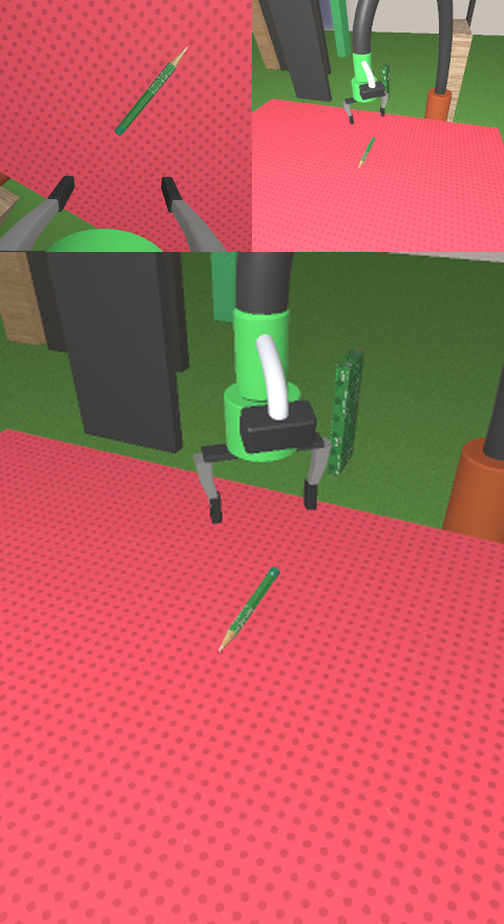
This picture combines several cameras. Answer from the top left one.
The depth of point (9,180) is 94.4 cm.
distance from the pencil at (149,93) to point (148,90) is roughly 0.5 cm
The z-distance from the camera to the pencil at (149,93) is 15.8 cm.
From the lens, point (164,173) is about 19.5 cm away.
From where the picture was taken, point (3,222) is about 104.0 cm away.
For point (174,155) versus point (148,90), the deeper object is point (174,155).
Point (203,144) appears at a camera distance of 18.1 cm.
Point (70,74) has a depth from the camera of 16.6 cm.
